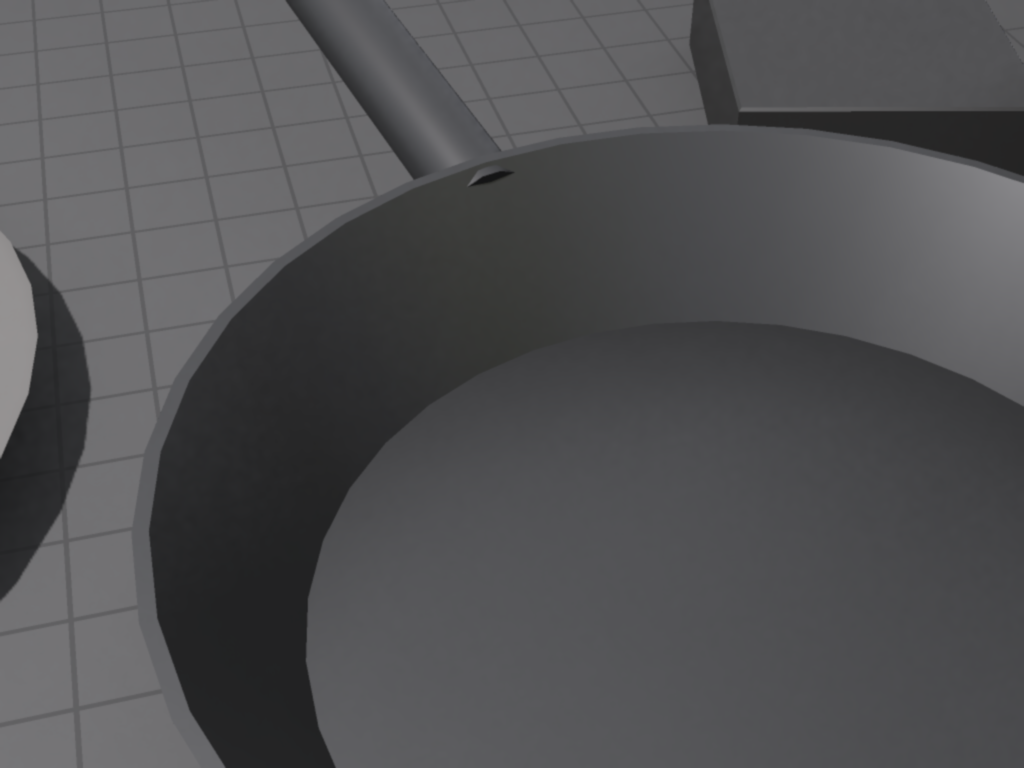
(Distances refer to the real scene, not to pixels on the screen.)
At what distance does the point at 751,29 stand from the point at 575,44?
3.08 inches

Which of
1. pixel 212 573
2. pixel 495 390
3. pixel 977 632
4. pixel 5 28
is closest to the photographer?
pixel 212 573

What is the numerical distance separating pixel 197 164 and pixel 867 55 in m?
0.198

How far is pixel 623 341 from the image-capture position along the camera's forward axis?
35.9 centimetres

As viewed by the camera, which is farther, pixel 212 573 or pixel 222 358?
pixel 222 358

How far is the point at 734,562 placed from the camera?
304mm

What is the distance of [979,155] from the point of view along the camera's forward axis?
0.401 metres

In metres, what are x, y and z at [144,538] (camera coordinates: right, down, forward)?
(-0.064, 0.027, 0.252)

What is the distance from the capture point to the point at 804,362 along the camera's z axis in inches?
13.92

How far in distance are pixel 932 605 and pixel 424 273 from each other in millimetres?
135

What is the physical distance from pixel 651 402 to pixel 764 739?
0.315ft

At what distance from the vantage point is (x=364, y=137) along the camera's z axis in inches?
17.30

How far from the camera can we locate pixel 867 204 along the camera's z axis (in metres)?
0.355

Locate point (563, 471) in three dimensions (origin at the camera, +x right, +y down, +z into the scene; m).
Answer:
(0.012, 0.020, 0.324)

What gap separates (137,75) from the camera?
46.7 cm

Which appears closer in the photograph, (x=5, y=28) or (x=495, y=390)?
(x=495, y=390)

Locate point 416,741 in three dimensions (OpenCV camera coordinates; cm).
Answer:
(-1.8, 6.7, 26.9)

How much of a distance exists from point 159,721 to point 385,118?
16.3cm

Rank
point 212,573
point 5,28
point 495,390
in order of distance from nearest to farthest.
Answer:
point 212,573
point 495,390
point 5,28

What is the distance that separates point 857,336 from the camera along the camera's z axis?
361 mm

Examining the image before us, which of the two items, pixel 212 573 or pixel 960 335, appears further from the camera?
pixel 960 335

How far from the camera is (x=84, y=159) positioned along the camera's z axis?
1.406 ft

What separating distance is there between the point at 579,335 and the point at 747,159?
2.37 inches
